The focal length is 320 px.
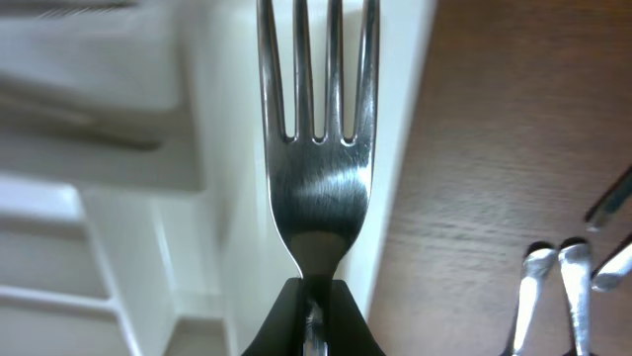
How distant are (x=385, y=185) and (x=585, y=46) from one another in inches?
4.94

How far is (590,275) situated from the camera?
0.743ft

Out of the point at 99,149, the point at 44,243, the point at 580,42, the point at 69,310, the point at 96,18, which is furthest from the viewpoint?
the point at 69,310

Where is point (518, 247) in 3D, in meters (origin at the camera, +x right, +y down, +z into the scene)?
(0.144, 0.050, 0.223)

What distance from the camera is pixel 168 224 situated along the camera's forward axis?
24.7 cm

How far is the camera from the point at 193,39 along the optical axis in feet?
0.593

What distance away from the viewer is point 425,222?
0.222 m

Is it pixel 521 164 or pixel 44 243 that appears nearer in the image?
pixel 521 164

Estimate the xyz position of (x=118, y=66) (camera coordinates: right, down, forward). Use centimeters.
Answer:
(-11.8, -6.7, 19.3)

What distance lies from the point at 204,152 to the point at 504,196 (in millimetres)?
197

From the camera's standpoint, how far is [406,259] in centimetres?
24.0

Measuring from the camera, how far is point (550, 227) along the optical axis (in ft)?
0.696

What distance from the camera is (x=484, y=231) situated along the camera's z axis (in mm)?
220

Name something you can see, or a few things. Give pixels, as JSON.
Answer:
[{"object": "metal fork", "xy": [318, 148]}]

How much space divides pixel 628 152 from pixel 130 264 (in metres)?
0.324

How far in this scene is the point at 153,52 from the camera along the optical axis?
0.613 feet

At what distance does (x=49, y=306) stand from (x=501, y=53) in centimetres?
43.2

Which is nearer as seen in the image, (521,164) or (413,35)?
(413,35)
